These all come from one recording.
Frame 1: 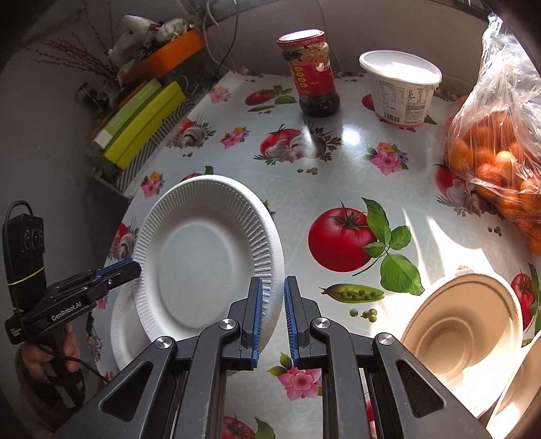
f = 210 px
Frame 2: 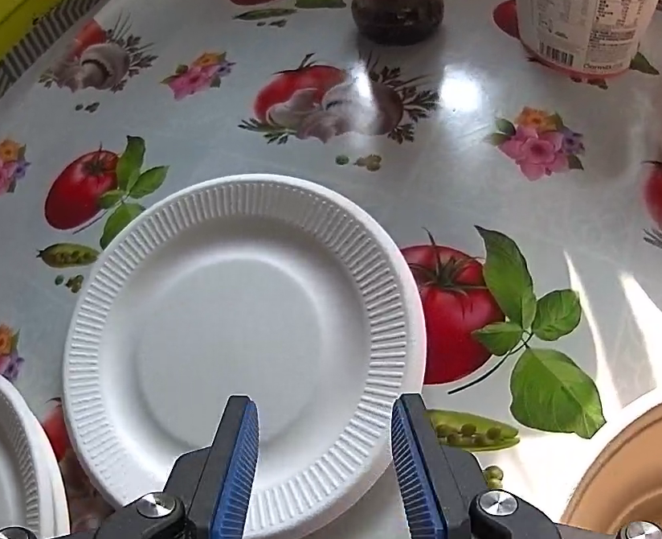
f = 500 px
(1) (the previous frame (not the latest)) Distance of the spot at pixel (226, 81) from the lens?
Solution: That's 400 millimetres.
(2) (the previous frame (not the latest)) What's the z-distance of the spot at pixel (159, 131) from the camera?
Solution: 451 millimetres from the camera.
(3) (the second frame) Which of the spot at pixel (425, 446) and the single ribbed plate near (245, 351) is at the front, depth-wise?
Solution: The spot at pixel (425, 446) is closest.
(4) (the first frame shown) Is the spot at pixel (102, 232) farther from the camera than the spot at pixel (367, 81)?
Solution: Yes
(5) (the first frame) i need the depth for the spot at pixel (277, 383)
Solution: Maybe 156 millimetres.
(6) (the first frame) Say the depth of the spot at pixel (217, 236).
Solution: 167 millimetres or so.
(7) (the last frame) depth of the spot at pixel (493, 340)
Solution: The depth is 206 millimetres.
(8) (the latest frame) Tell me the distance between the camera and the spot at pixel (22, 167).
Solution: Depth: 340 millimetres.
